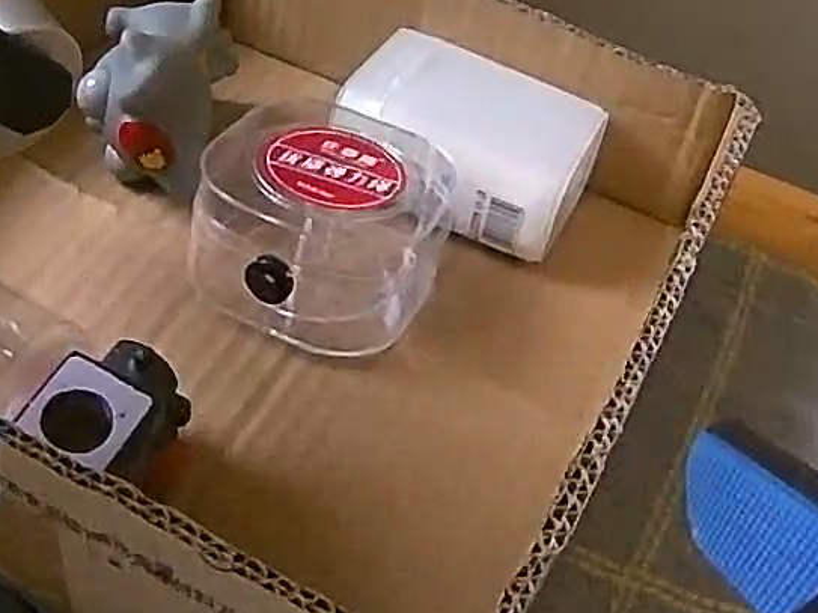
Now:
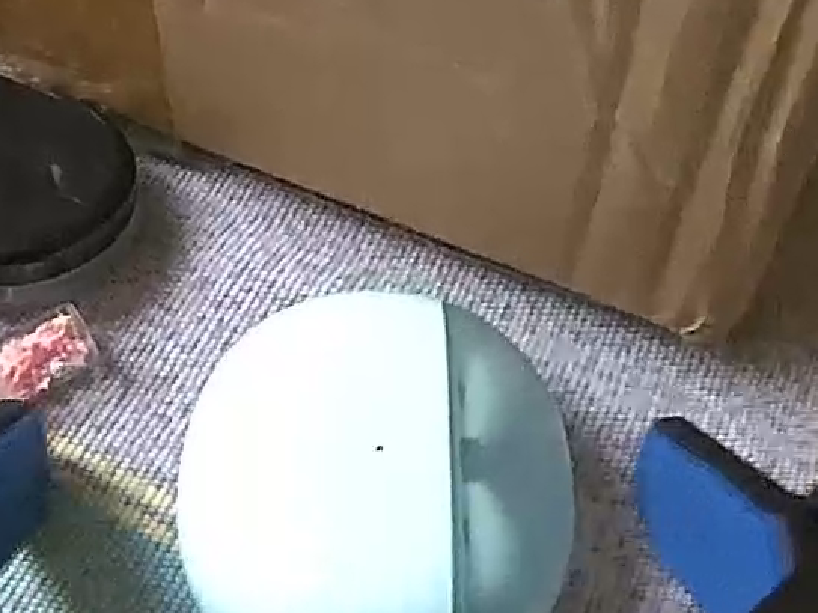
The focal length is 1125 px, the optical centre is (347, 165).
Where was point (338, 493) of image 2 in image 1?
out of view
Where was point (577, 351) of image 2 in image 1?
out of view
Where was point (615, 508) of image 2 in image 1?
out of view
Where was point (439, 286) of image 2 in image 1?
out of view
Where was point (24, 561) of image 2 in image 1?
out of view
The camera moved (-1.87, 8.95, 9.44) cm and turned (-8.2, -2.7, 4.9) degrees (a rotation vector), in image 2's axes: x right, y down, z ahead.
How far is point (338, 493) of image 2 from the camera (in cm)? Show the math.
In image 1: out of view, so can't triangulate
Estimated depth ≈ 13.2 cm
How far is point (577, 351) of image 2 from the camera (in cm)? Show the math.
In image 1: out of view, so can't triangulate
Estimated depth ≈ 17.3 cm
